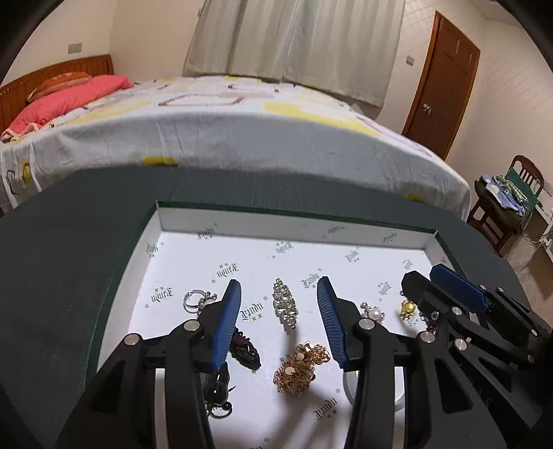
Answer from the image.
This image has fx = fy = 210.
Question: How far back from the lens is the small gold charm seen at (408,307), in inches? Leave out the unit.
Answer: 6.5

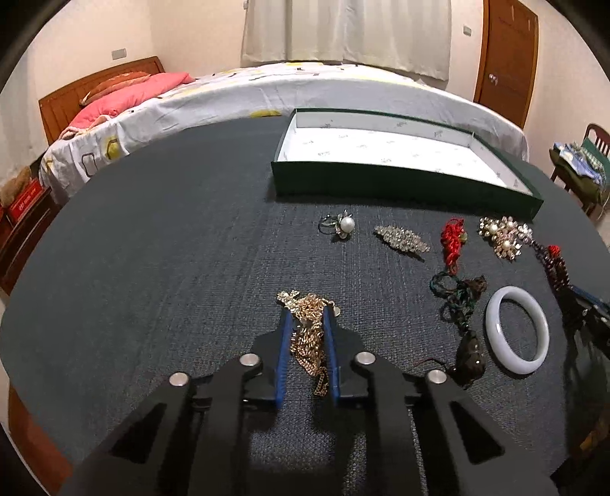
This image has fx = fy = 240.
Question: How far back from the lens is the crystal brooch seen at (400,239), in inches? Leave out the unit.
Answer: 6.4

